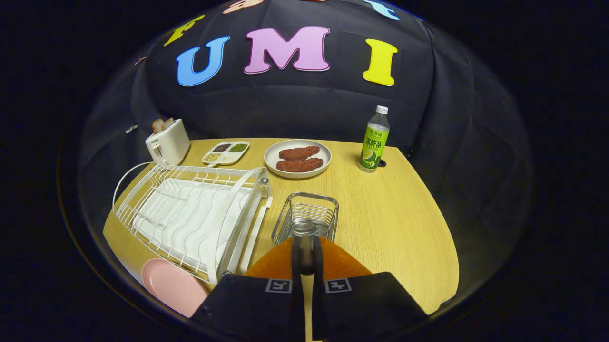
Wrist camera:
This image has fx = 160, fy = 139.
**Question:** Which sits in front relative to the camera, the surface at 407,210 or the surface at 430,160? Answer in a sentence.
**Answer:** Comparing the surface at 407,210 with the surface at 430,160, the nearer to the camera is the surface at 407,210.

**Question:** Tell me the distance from the viewpoint to the surface at 202,145. Answer in a sentence.
**Answer:** The distance between the lens and the surface at 202,145 is 57.3 cm.

**Question:** From this vantage point, how far off is the surface at 381,188? Answer in a sentence.
**Answer:** Looking through the camera, the surface at 381,188 is about 37.3 cm away.

**Question:** Which of these two is further from the camera: the surface at 376,126, the surface at 325,153? Answer in a sentence.
**Answer:** Comparing the surface at 376,126 with the surface at 325,153, the object at greater depth is the surface at 325,153.

**Question:** Report the point-to-point distance between the surface at 376,126 and the surface at 202,145. Answer in a sentence.
**Answer:** Between the surface at 376,126 and the surface at 202,145, the distance is 68.3 cm.

**Question:** The surface at 356,162 — depth? Answer in a sentence.
**Answer:** Looking through the camera, the surface at 356,162 is about 47.3 cm away.

**Question:** Could you work out the distance between the surface at 381,188 and the surface at 407,210? Reply in plain English.
**Answer:** Straight-line distance, the surface at 381,188 to the surface at 407,210: 9.7 cm.

**Question:** Calculate the distance from the surface at 356,162 to the surface at 430,160. Answer in a sentence.
**Answer:** In the real scene, the surface at 356,162 and the surface at 430,160 are separated by 52.4 cm, point to point.

